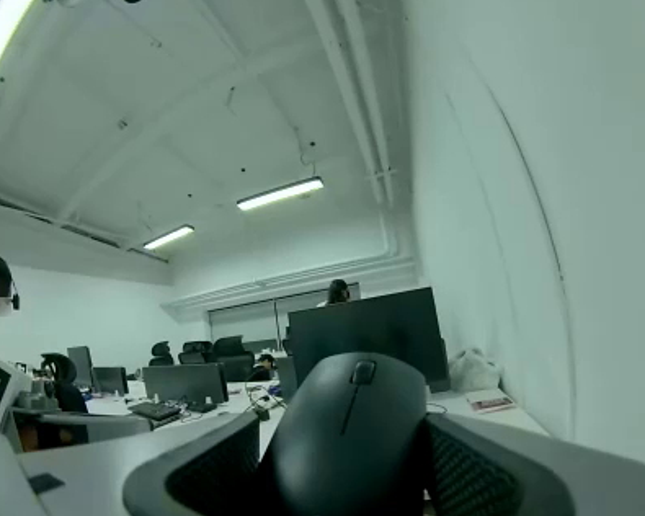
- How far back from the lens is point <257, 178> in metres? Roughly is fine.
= 3.6
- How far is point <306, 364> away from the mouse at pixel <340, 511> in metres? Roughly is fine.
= 1.0
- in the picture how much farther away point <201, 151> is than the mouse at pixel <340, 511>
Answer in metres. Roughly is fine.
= 2.9
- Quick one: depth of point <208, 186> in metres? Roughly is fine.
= 3.6
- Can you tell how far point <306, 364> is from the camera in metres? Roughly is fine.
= 1.0
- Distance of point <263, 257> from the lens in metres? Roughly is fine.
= 4.3
